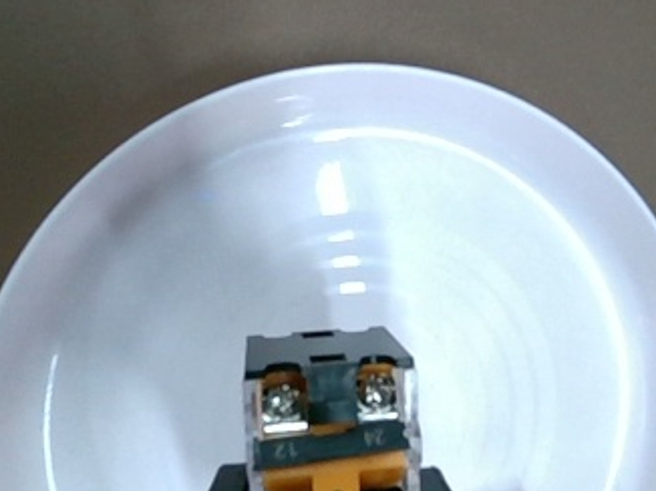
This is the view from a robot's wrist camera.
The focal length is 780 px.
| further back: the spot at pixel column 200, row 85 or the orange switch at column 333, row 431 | spot at pixel column 200, row 85 |
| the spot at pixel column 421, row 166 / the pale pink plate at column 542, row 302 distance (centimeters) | 5 |
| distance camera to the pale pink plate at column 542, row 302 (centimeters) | 20 |
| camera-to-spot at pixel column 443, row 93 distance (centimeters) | 18 |
